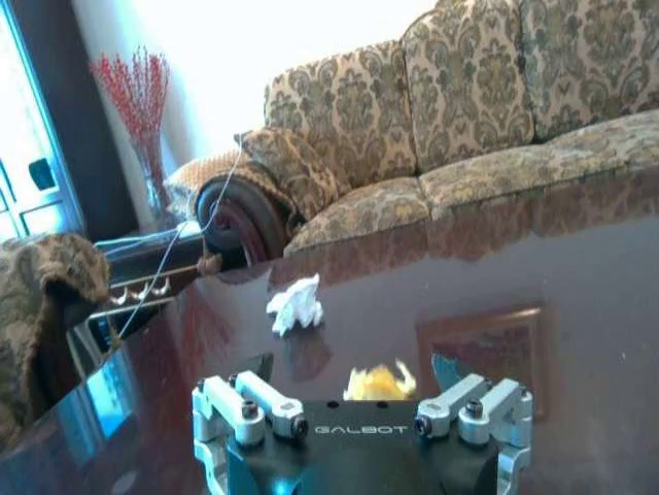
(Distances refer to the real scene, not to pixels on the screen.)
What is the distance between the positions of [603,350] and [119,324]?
1.674 meters

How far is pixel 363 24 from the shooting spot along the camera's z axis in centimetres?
181.1

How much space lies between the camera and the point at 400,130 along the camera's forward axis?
159.0 cm

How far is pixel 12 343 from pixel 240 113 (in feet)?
4.882

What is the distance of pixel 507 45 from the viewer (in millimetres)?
1486

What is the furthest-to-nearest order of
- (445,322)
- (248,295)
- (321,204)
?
(321,204) > (248,295) > (445,322)

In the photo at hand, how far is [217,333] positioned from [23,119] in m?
2.167

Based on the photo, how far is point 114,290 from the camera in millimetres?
1450

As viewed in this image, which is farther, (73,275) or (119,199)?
(119,199)

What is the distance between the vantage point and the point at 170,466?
0.295 m

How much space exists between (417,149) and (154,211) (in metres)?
1.549

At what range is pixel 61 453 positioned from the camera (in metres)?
0.357

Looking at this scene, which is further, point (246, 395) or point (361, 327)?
point (361, 327)

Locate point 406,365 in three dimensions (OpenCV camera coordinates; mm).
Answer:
(70, 83, 326)

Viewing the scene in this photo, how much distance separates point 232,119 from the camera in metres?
2.032

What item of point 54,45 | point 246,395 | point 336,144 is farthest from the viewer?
point 54,45

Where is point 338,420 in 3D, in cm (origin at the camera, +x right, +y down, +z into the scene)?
(0.2, 5.0, 13.2)

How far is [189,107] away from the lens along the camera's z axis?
2064mm

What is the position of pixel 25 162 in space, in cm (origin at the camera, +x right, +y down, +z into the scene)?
(-178.3, -38.5, 191.8)

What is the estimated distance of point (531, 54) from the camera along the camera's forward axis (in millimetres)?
1465

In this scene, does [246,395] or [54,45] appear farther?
[54,45]

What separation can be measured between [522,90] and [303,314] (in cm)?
148.6

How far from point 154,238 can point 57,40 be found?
1.200m
